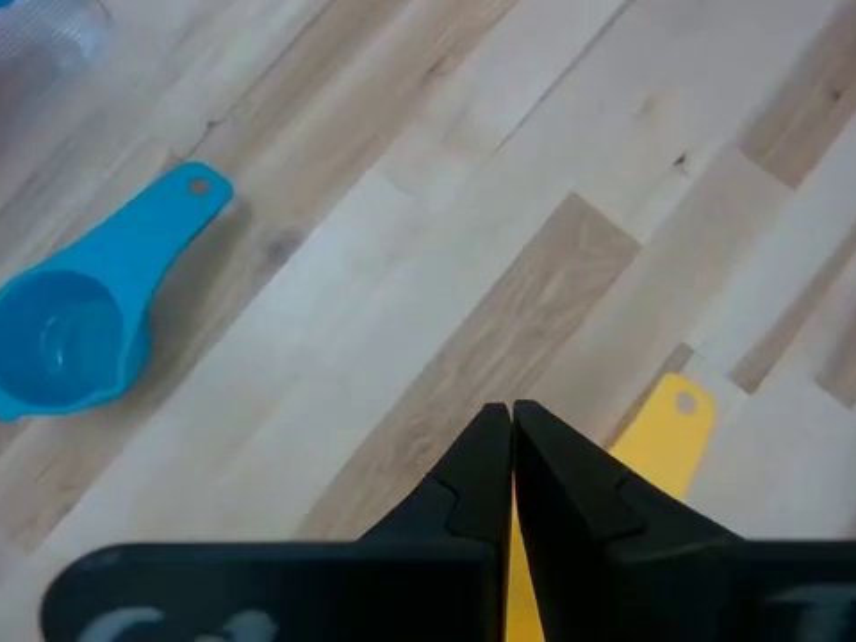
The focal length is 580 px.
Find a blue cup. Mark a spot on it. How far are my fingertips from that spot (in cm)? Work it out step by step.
Where the fingertips would meet: at (509, 428), depth ≈ 11.0 cm
Blue cup: at (65, 323), depth ≈ 27.3 cm
Ahead = object depth - fingertip depth = 27.3 - 11.0 = 16.3 cm
Right of the fingertips ≈ -19.6 cm
Down from the fingertips ≈ -2.1 cm
Distance = √(ahead² + right² + down²) = √(16.3² + (-19.6)² + (-2.1)²) = 25.6 cm
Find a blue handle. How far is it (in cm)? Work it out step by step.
Location: (127, 250)
Edge pixels: (102, 276), (227, 182)
Span in the image = √((227 - 102)² + (276 - 182)²) = 156 px
Actual span ≈ 7.0 cm
Depth = focal length × actual span / span in the image = 580 × 7.0 / 156 = 26.0 cm
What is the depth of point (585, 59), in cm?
30.3
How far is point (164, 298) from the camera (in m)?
0.286
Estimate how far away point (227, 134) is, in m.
0.296
